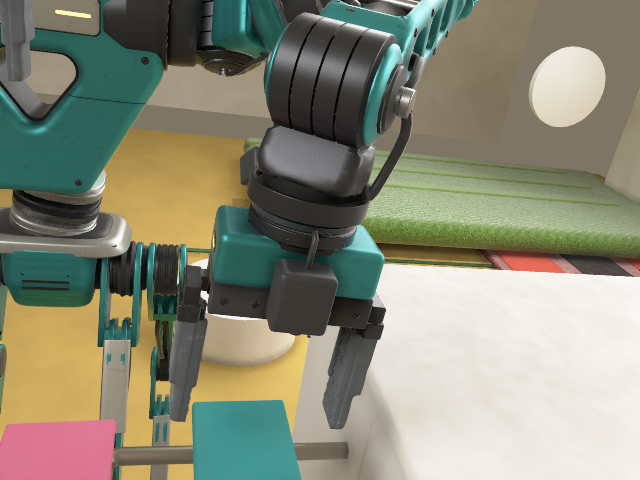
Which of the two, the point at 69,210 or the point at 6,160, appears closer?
the point at 6,160

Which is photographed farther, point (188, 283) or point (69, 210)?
point (69, 210)

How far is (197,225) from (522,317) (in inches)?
93.69

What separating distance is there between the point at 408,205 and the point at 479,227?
375mm

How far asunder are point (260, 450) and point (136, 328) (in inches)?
21.08

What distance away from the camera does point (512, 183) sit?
146.91 inches

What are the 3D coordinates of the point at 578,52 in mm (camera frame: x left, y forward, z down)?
(-1407, 3192, -1021)

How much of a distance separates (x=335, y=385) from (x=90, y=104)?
501mm

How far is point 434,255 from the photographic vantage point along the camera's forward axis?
297.3 cm

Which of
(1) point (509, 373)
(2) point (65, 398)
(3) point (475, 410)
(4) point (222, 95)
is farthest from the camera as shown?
(4) point (222, 95)

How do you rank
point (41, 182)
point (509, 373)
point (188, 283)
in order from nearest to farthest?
point (188, 283), point (509, 373), point (41, 182)

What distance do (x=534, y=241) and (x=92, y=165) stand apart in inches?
105.12

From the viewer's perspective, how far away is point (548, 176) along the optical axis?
13.216ft

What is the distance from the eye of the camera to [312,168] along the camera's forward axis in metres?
0.307

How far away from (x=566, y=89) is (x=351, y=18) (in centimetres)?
330.3

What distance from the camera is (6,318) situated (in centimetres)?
197.6

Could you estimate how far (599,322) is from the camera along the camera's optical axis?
67.2 cm

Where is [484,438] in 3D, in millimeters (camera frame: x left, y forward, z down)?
(-130, 464, 157)

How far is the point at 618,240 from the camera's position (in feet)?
10.295

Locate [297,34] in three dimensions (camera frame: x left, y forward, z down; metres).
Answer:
(0.011, 0.289, -0.101)

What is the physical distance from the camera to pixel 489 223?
2996mm

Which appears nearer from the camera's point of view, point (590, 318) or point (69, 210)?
point (590, 318)

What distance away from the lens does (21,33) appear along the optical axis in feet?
1.408
